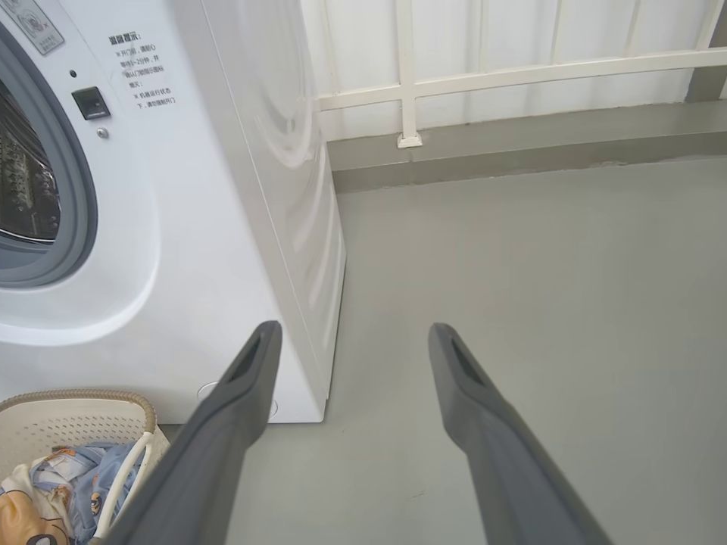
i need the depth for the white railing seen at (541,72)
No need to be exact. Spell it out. ninety-seven centimetres
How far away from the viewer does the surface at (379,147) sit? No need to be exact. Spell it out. one hundred eight centimetres
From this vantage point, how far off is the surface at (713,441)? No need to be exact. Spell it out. forty-four centimetres
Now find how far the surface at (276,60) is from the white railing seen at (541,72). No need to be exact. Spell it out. eighty-five centimetres
